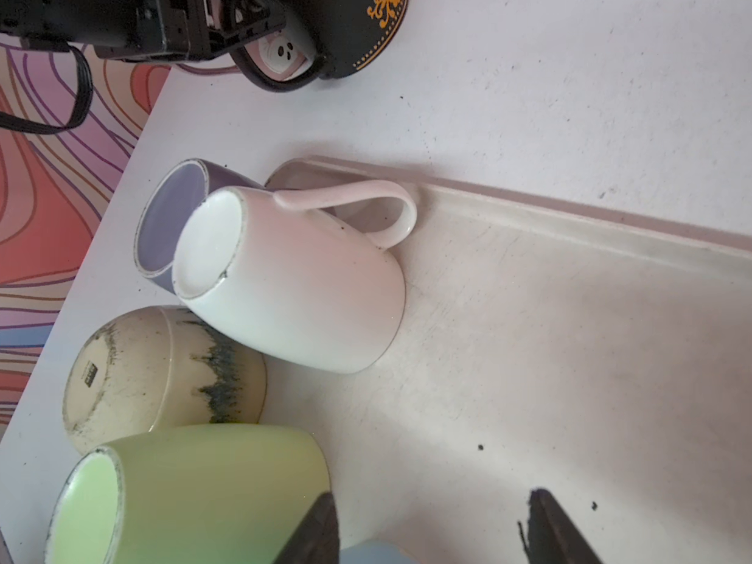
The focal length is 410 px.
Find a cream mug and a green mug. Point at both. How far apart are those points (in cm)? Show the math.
Cream mug: at (292, 282), depth ≈ 18.5 cm
Green mug: at (179, 513), depth ≈ 17.0 cm
Gap across the image ≈ 9.9 cm
Depth gap = 18.5 − 17.0 = 1.5 cm
Distance = √(gap across the image² + depth gap²) = √(9.9² + 1.5²) = 10.0 cm
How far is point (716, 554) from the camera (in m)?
0.14
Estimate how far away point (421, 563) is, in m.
0.19
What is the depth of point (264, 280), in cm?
17.6
